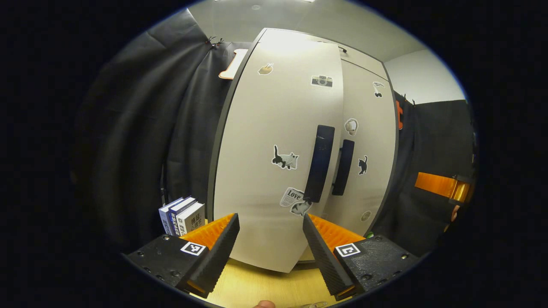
20 cm: is pixel (242, 175) farther than that from the camera?
a: Yes
b: No

a: Yes

what's the real distance pixel (372, 179) to pixel (260, 108)
a: 10.8 cm
b: 34.9 cm
c: 16.0 cm
d: 23.6 cm

b: 34.9 cm

From this vantage point, how far off is pixel (260, 108)?
a: 47.2 cm
b: 28.6 cm
c: 17.4 cm

b: 28.6 cm

Find the real distance, not the image one, between pixel (214, 192) and pixel (259, 84).
a: 55.5 cm
b: 31.8 cm
c: 18.2 cm
d: 10.4 cm

b: 31.8 cm

How much distance separates the camera from pixel (259, 84)?
a: 28.8 cm
b: 14.6 cm
c: 7.4 cm

a: 28.8 cm

I want to know how far pixel (259, 232) is from the camera.
a: 10.3 cm
b: 28.5 cm
c: 17.1 cm

b: 28.5 cm

